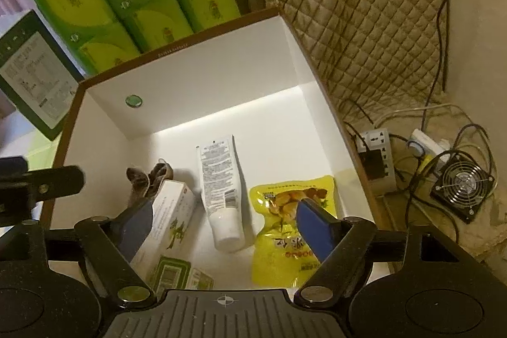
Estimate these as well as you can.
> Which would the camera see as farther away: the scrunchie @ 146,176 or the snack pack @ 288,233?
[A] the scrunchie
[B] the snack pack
A
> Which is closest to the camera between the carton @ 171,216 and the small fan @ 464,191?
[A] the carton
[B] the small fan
A
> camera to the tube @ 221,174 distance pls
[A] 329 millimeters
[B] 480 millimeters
A
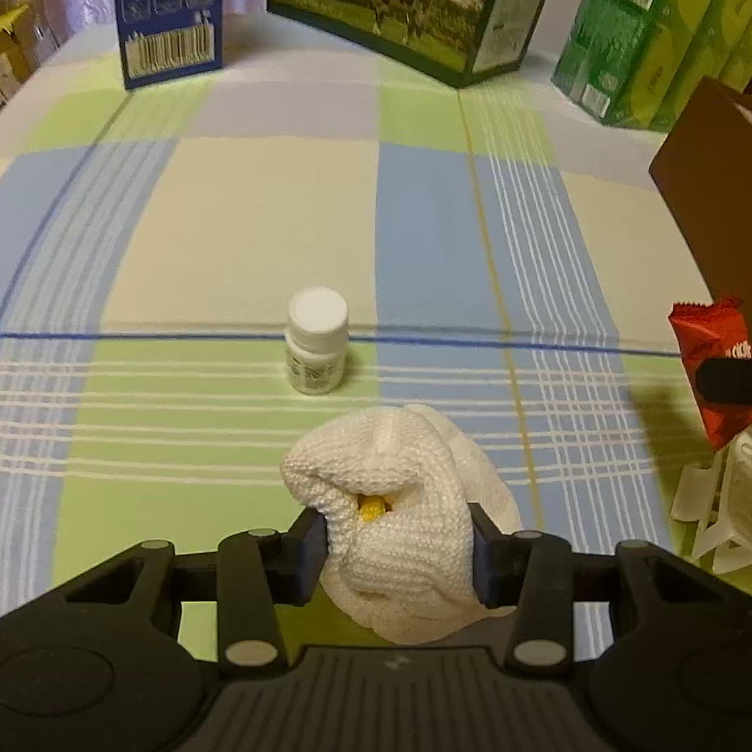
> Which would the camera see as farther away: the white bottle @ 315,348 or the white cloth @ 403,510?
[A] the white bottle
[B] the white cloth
A
